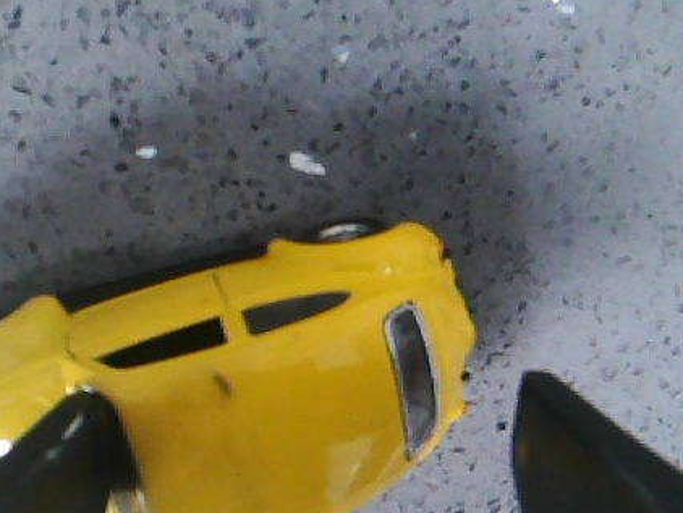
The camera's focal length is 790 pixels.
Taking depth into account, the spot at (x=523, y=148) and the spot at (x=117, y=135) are 83 millimeters apart.
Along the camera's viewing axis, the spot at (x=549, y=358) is 180 millimeters out.
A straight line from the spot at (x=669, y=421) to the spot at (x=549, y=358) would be 37 millimeters long.
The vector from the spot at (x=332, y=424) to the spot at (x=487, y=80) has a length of 81 millimeters.
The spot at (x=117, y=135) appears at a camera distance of 143 millimeters.
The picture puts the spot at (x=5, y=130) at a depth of 138 millimeters.
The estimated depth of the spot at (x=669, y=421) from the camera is 193 millimeters.
